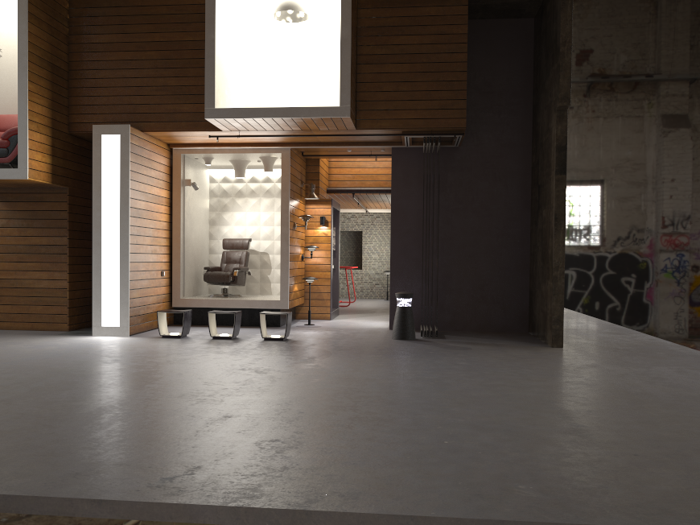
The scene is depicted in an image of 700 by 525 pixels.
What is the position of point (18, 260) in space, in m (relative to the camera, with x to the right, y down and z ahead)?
(-5.16, -0.03, 10.99)

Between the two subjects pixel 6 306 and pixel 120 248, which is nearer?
pixel 120 248

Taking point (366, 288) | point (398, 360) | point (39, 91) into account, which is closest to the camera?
point (398, 360)

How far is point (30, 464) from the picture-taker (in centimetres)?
391

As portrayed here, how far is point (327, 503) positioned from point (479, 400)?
283cm

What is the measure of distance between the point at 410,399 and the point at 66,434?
271cm

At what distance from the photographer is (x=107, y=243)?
34.0 ft

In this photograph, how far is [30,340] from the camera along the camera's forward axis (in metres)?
9.73

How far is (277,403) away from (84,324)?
269 inches

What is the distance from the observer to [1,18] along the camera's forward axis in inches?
435

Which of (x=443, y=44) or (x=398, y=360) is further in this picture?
(x=443, y=44)

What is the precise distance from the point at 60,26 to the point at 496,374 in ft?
26.9

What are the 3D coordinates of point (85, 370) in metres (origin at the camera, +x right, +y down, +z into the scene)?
(-2.69, 1.10, 7.17)

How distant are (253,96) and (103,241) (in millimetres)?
3308

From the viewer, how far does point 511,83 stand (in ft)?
38.3

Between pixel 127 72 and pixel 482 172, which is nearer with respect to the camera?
pixel 127 72

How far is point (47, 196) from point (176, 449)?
7902mm

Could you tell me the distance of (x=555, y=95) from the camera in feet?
31.9

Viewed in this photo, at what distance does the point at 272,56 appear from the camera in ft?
37.4

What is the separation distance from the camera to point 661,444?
4.57m

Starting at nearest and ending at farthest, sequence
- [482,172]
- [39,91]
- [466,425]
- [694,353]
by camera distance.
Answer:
[466,425]
[694,353]
[39,91]
[482,172]

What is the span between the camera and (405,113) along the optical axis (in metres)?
10.4

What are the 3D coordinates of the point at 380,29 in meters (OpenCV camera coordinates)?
(0.44, -3.38, 10.47)
